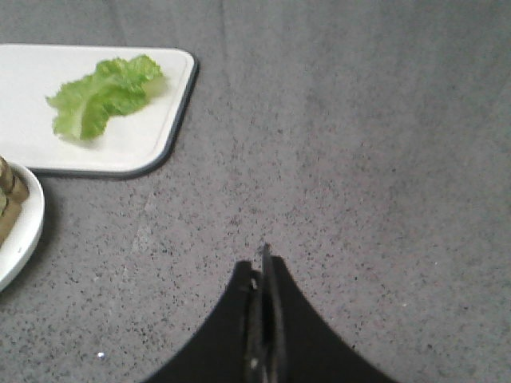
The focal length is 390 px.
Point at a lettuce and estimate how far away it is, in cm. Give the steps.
Position in the image: (110, 92)
Edge pixels: (53, 128), (156, 64)
Apparent size = √((156 − 53)² + (128 − 64)²) = 121 px
Real size ≈ 13.9 cm
Depth = focal length × real size ÷ apparent size = 390 × 13.9 ÷ 121 = 44.8 cm
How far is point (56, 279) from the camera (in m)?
0.32
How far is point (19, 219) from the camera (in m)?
0.35
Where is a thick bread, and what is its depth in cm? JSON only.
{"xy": [13, 207], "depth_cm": 35.1}
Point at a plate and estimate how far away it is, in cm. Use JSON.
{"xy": [17, 250], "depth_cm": 32.8}
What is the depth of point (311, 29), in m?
0.59
